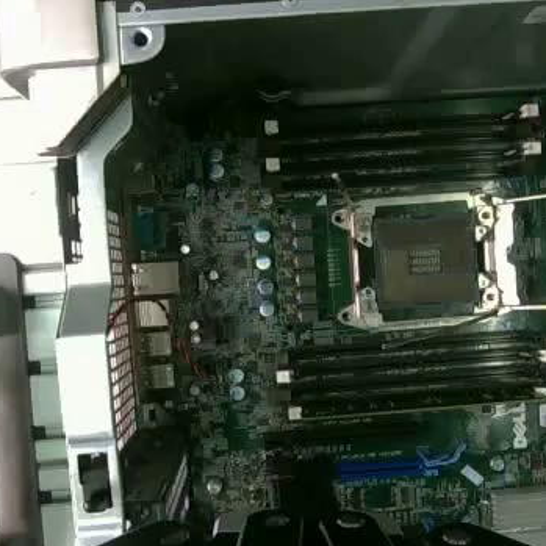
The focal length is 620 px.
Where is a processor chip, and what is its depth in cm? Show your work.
Position in the image: (424, 255)
Edge pixels: (376, 262), (476, 257)
Span in pixels = √((476 - 376)² + (262 - 257)²) = 100 px
Real span ≈ 5.7 cm
Depth = focal length × real span / span in pixels = 620 × 5.7 / 100 = 35.3 cm
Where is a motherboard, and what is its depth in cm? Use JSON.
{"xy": [399, 312], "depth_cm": 35.2}
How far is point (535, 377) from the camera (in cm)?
35.2
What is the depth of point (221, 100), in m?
0.32
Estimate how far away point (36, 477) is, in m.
0.37
